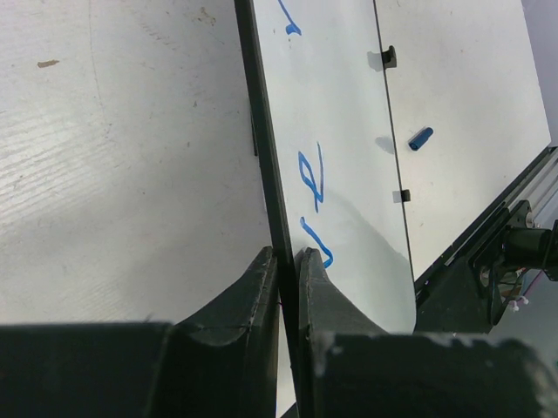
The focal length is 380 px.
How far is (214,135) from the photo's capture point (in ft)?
1.05

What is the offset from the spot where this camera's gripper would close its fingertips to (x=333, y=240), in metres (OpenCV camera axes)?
(0.021, -0.004, 0.030)

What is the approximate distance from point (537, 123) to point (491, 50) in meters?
0.19

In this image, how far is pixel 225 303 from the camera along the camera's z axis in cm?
9.1

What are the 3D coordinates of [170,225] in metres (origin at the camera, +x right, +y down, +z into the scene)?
(-0.084, 0.013, 0.301)

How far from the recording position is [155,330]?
0.04 metres

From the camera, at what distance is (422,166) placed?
0.47 m

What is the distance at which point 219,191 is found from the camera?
12.71 inches

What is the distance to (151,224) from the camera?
0.962ft

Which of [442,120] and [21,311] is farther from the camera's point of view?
[442,120]

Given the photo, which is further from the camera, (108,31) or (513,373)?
(108,31)

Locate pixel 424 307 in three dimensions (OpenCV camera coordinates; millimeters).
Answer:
(185, 126, 466)

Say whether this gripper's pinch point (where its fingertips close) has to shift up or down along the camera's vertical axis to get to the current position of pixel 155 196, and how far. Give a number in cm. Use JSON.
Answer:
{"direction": "up", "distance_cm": 2.8}

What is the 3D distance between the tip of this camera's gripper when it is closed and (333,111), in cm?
8.2

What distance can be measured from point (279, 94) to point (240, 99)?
0.666 ft

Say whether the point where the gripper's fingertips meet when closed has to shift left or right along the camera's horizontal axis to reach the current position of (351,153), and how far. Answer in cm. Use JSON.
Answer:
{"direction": "right", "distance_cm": 3.6}

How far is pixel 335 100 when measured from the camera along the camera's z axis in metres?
0.19

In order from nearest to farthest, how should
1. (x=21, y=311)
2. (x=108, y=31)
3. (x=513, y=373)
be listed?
(x=513, y=373)
(x=21, y=311)
(x=108, y=31)

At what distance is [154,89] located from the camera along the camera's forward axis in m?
0.30

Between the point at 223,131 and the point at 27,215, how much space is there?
153mm

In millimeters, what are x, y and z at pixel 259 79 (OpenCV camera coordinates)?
(-7, -44, 130)

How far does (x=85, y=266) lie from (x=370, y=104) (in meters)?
0.22

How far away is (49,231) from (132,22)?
0.533 feet

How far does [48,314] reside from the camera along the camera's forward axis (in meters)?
0.26

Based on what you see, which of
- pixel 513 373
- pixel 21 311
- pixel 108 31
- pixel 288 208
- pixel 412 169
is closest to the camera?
pixel 513 373

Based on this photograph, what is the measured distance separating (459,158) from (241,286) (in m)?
0.49

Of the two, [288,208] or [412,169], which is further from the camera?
[412,169]
